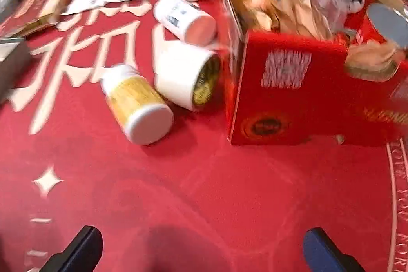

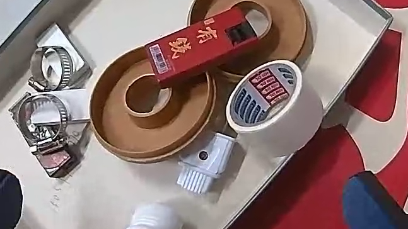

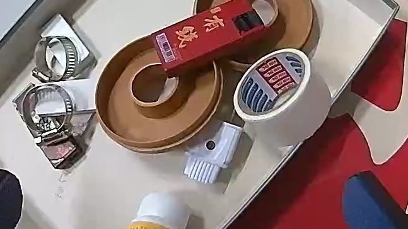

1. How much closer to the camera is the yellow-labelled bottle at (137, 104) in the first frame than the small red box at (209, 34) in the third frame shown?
9.1 centimeters
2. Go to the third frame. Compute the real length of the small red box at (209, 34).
6.8 centimeters
